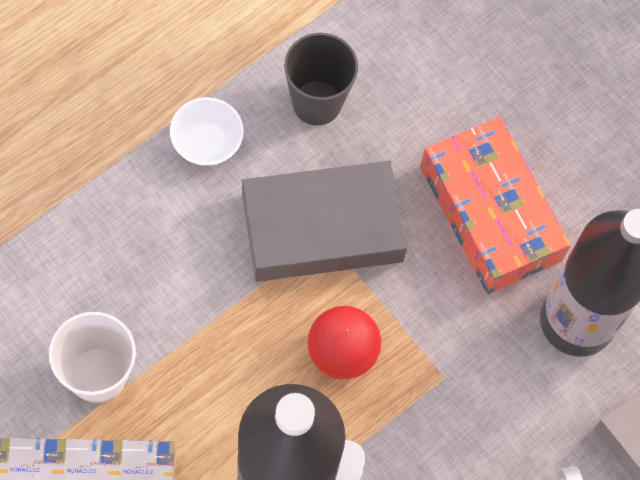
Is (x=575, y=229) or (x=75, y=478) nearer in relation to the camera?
(x=75, y=478)

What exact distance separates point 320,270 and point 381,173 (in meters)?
0.130

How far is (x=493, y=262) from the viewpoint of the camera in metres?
1.915

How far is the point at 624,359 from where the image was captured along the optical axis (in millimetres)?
1944

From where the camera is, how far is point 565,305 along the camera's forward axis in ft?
6.020

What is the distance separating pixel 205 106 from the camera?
200.3cm

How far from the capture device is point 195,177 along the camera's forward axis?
1994 millimetres

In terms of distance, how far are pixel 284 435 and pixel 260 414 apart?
0.132 ft

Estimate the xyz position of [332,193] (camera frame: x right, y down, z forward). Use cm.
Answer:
(1.4, -5.3, 194.5)

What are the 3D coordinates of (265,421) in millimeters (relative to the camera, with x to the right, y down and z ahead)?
(-43, 145, 1371)

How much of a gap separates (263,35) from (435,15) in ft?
2.786

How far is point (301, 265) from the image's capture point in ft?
6.310

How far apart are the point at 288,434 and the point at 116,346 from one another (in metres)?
0.582

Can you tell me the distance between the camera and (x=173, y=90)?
2.852m

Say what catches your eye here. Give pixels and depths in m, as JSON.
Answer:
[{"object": "cup", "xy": [320, 76], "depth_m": 2.030}]

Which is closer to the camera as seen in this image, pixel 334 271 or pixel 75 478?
pixel 75 478

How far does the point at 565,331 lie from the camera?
1.885m
